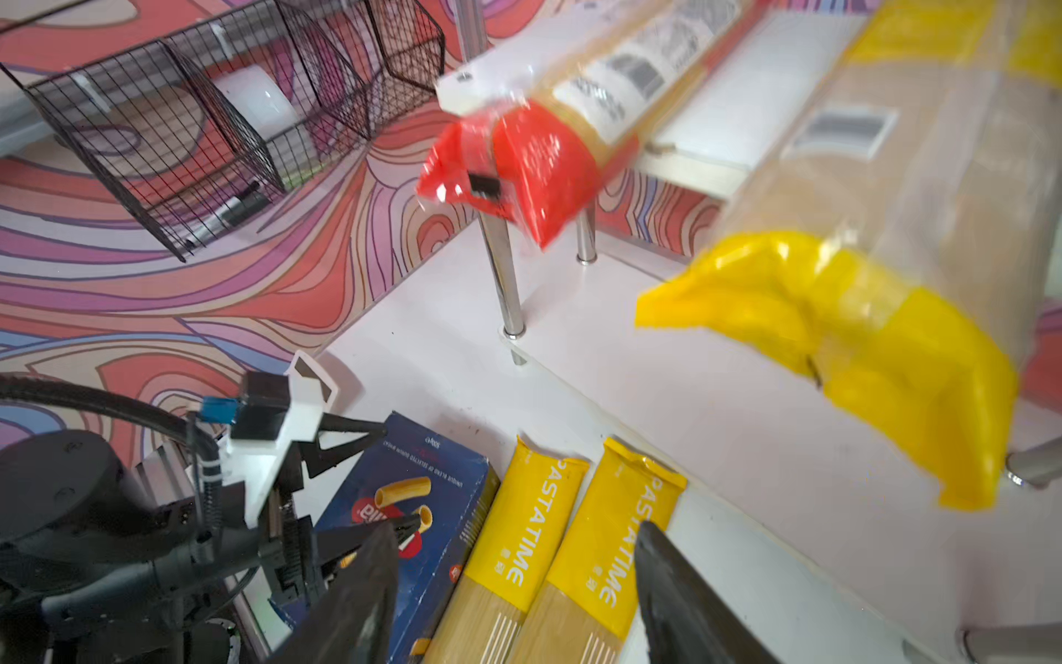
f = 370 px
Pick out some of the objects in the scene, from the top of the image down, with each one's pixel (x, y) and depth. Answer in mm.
- black wire basket: [196, 130], 430 mm
- red pasta bag: [534, 160], 153 mm
- yellow pasta bag: [516, 545], 379 mm
- yellow pasta bag: [587, 603], 343 mm

